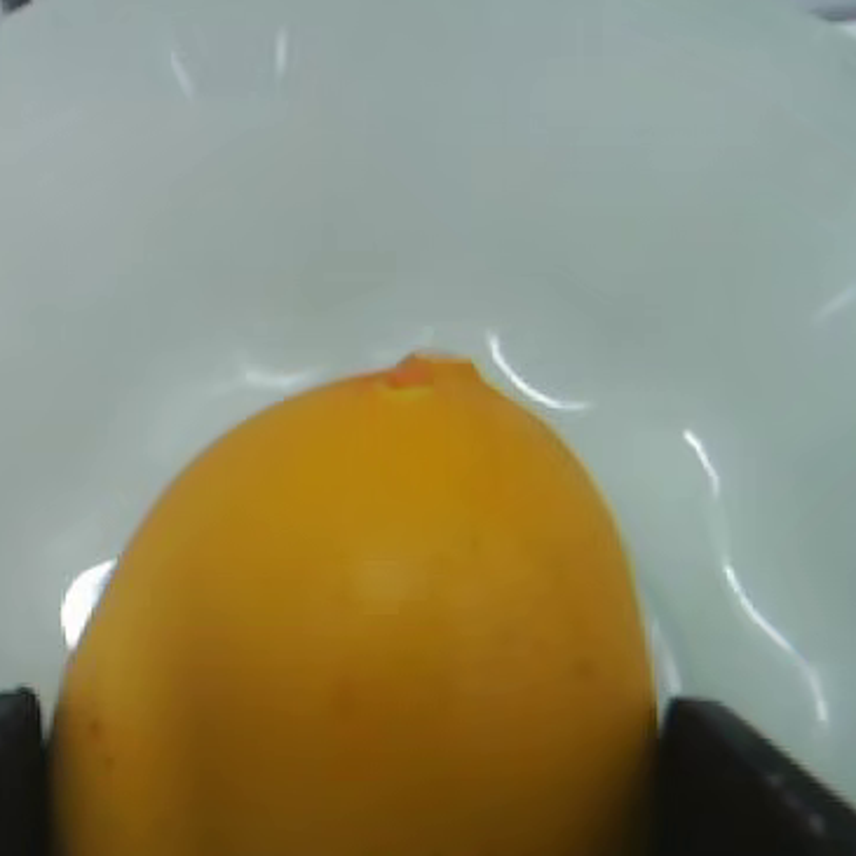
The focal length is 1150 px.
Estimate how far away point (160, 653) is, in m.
0.103
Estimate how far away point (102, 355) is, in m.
0.160
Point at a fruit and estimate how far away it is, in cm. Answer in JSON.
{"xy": [355, 728], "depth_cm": 9.5}
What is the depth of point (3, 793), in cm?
10.4
